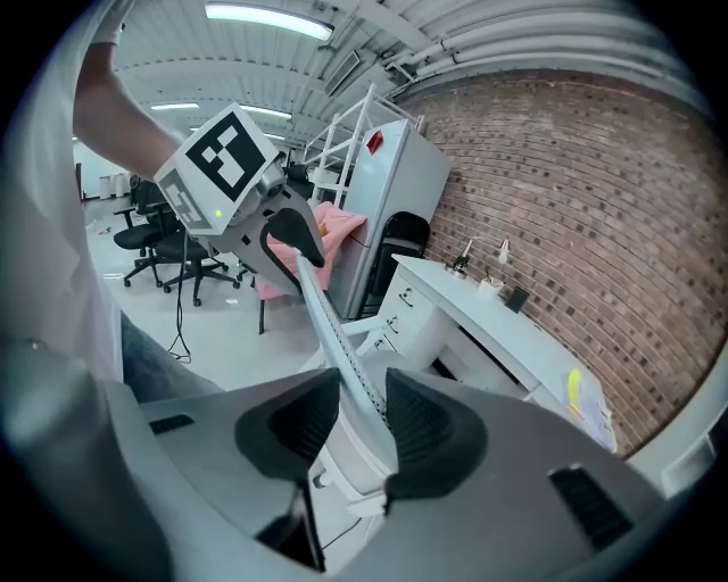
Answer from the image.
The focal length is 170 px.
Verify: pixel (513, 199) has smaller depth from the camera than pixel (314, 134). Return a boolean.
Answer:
true
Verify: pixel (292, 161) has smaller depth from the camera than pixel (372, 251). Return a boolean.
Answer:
false
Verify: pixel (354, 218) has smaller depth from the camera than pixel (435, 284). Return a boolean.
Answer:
false
